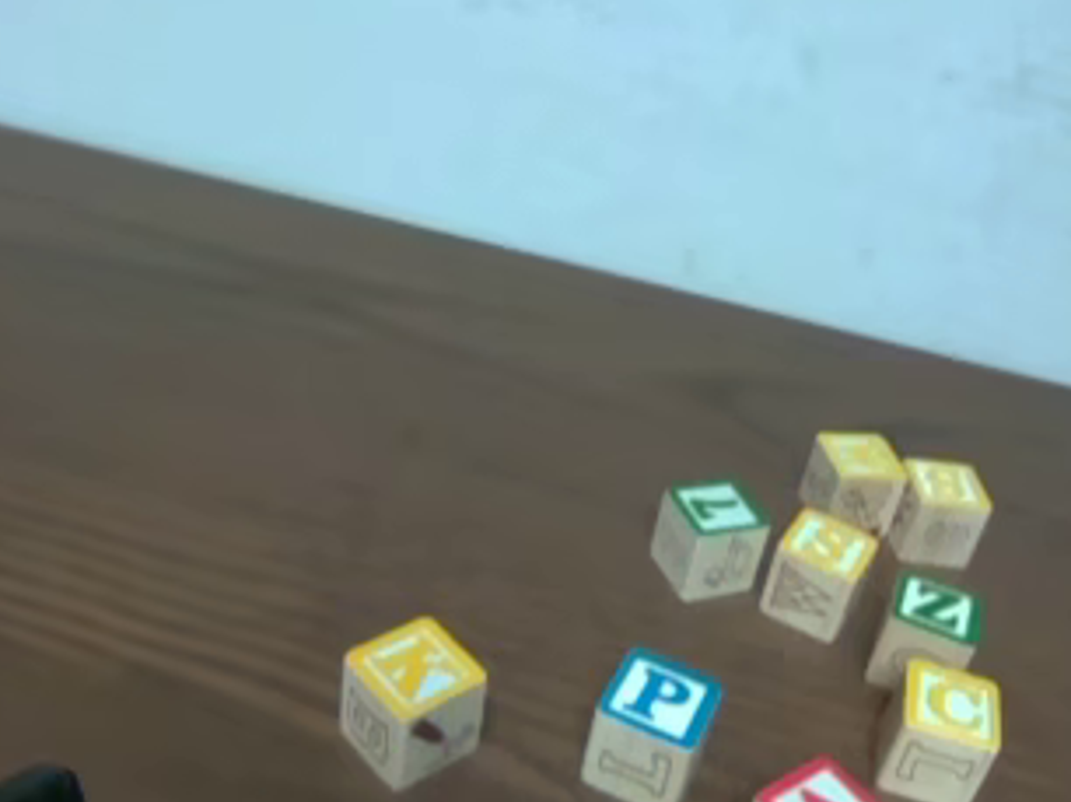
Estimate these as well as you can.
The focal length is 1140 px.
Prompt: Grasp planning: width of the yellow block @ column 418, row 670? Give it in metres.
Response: roughly 0.027 metres

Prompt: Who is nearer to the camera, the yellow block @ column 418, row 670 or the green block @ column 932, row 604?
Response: The yellow block is closest.

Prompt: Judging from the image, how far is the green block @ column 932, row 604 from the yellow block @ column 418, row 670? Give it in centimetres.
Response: About 17.6 centimetres, straight-line.

